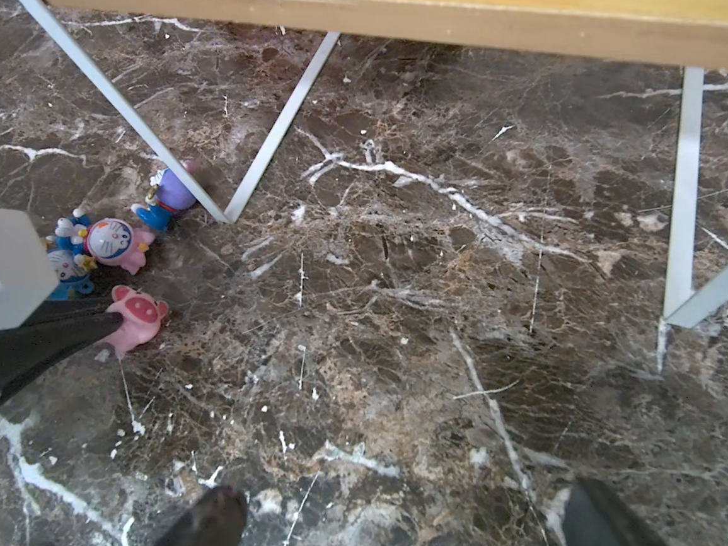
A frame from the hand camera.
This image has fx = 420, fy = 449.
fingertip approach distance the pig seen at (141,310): 14.8 centimeters
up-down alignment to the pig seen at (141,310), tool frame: Down by 4.8 centimeters
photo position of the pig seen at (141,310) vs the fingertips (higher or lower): Higher
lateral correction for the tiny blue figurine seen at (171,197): Left
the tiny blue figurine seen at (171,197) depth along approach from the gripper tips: 21.5 centimeters
